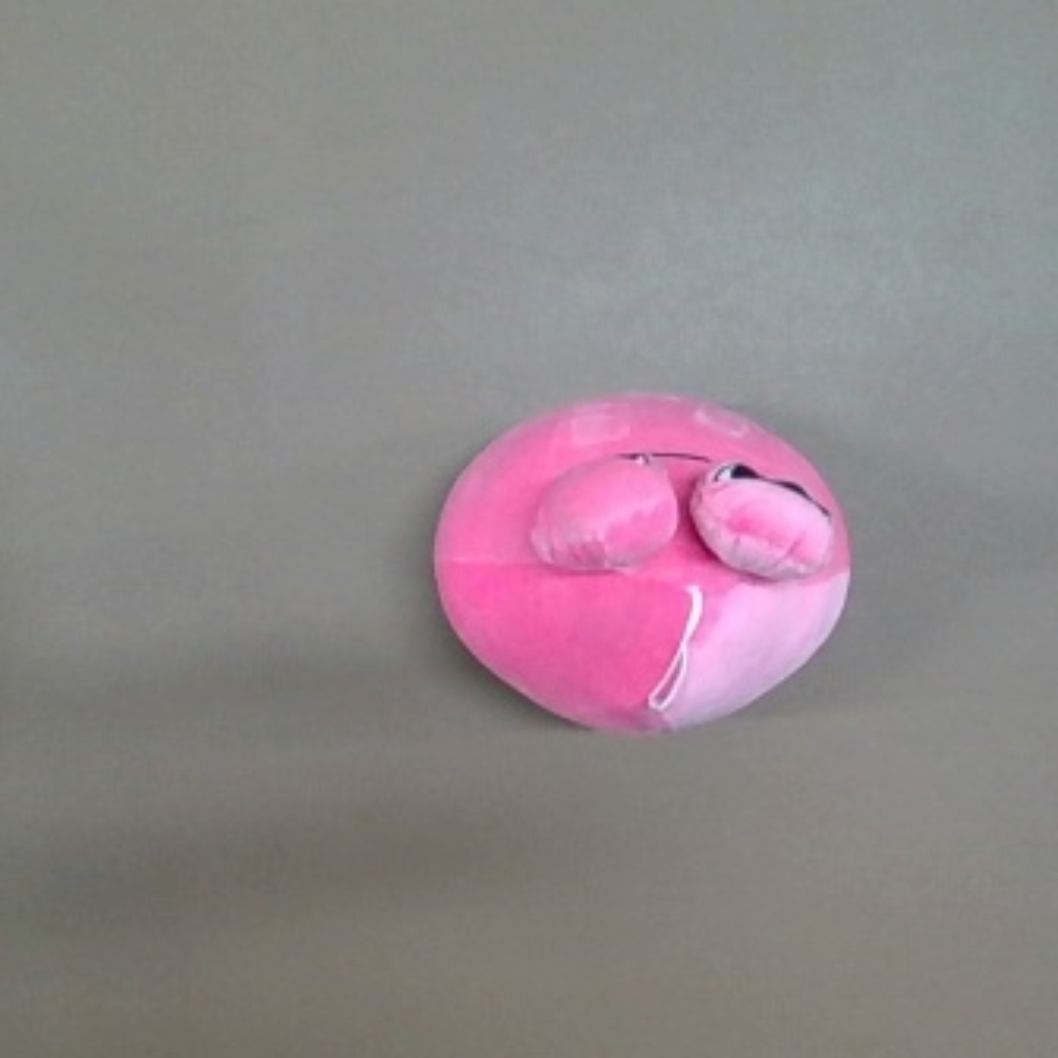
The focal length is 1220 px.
- measured depth of the toy located at x=640, y=552: 0.451 m.
- breadth of the toy located at x=640, y=552: 0.184 m.
